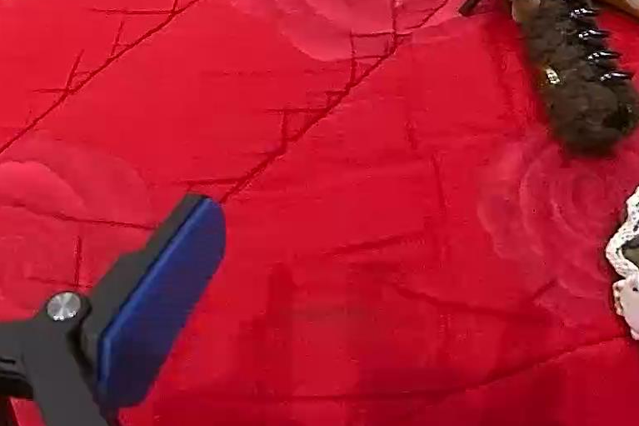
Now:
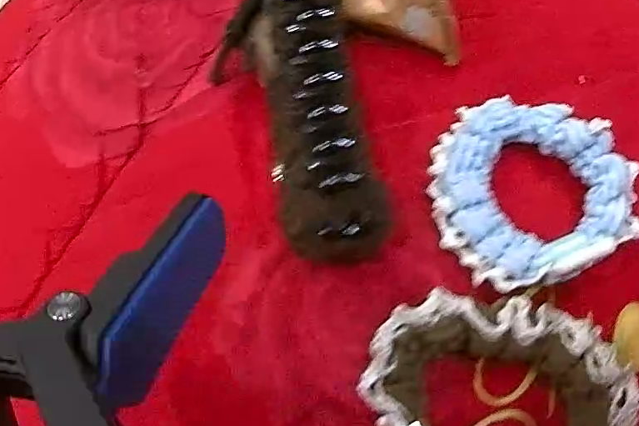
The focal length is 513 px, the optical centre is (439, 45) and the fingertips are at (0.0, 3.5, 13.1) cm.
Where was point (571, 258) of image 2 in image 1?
out of view
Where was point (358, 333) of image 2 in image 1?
[603, 210]
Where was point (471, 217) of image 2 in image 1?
out of view
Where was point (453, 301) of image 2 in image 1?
out of view
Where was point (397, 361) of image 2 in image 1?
out of view
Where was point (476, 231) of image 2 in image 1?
out of view
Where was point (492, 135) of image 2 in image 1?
out of view
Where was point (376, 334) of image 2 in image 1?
[627, 204]
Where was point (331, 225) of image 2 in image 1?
[610, 111]
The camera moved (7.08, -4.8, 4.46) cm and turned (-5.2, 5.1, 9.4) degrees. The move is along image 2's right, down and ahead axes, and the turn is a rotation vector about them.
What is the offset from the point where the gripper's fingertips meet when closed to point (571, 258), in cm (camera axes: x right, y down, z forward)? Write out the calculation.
Match in image 1: out of view, so can't triangulate
Estimated depth ≈ 13.2 cm
Right of the camera ≈ 3.7 cm
Down from the camera ≈ 6.0 cm
Offset = (right, down, depth) - fingertips = (3.7, 6.0, 13.2) - (0.0, 3.5, 13.1) = (3.7, 2.5, 0.1) cm
Between the fingers? no
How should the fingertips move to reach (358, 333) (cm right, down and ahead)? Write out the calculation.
Match in image 1: (603, 210)
Lens distortion: too large to triangulate
Estimated depth ≈ 12.8 cm
Right of the camera ≈ -2.3 cm
Down from the camera ≈ 8.2 cm
Offset = (right, down, depth) - fingertips = (-2.3, 8.2, 12.8) - (0.0, 3.5, 13.1) = (-2.3, 4.7, -0.3) cm
Between the fingers? no
